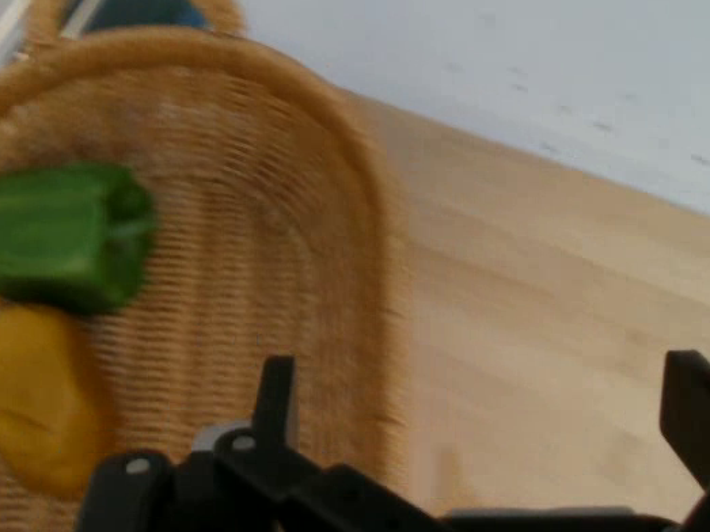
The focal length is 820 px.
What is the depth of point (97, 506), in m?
0.112
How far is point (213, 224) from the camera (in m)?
0.430
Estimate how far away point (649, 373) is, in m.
0.391
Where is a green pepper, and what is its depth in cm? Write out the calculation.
Position in the image: (57, 236)
Edges: (44, 303), (72, 165)
Span in pixels = √((72 - 44)² + (303 - 165)²) = 141 px
Actual span ≈ 6.7 cm
Depth = focal length · actual span / span in pixels = 820 · 6.7 / 141 = 39.0 cm
